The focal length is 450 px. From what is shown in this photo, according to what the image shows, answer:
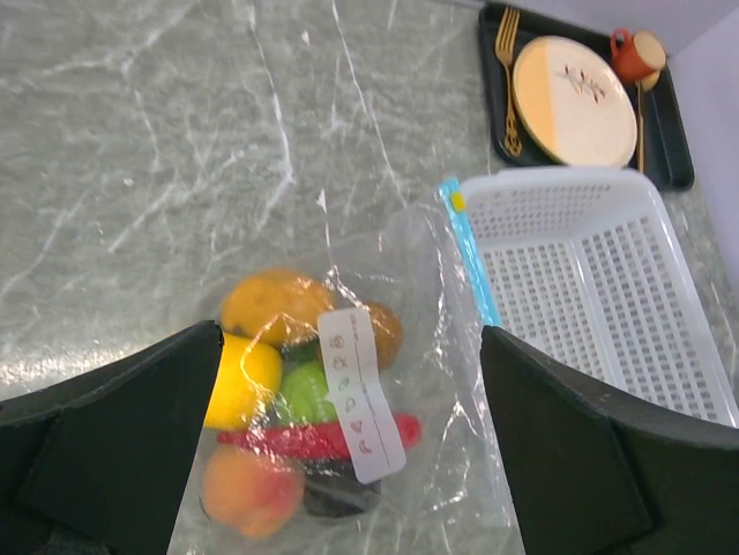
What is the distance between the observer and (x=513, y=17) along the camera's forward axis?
59.4cm

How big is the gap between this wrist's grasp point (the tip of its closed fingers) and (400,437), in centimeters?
20.4

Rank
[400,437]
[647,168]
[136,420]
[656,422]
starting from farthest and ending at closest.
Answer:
[647,168]
[400,437]
[136,420]
[656,422]

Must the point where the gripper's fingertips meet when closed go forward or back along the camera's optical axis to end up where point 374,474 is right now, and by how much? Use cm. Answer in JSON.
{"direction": "forward", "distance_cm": 16.1}

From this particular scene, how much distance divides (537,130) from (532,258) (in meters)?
0.176

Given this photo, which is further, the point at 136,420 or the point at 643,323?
the point at 643,323

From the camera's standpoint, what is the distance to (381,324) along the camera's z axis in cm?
34.2

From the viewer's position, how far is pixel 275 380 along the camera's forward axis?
1.073 ft

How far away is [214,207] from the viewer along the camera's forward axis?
0.420 metres

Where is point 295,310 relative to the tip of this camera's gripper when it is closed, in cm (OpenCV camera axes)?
(-4.9, 0.5, 19.2)

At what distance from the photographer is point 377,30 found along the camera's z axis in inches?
21.18

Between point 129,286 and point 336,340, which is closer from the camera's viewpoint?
point 336,340

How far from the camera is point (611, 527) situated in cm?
7.1

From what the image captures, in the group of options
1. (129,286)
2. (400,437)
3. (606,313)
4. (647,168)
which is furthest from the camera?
(647,168)

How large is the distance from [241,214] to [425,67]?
300 mm

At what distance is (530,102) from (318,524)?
546 millimetres

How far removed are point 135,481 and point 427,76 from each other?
0.550 metres

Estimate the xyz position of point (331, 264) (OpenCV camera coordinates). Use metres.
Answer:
(-0.035, -0.016, 0.446)

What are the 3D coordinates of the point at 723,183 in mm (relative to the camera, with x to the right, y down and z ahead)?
(548, -150, 689)

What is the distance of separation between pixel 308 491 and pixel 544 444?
267 mm

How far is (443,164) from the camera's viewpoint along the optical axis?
522 millimetres

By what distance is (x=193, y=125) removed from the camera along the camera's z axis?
0.432 meters

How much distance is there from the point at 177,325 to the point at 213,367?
26.7 centimetres

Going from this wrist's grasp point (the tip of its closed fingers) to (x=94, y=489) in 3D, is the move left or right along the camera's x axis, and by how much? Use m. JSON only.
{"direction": "left", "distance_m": 0.044}

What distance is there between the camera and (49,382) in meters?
0.343

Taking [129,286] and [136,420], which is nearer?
[136,420]

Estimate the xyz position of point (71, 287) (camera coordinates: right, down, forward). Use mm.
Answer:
(-241, 6, 364)
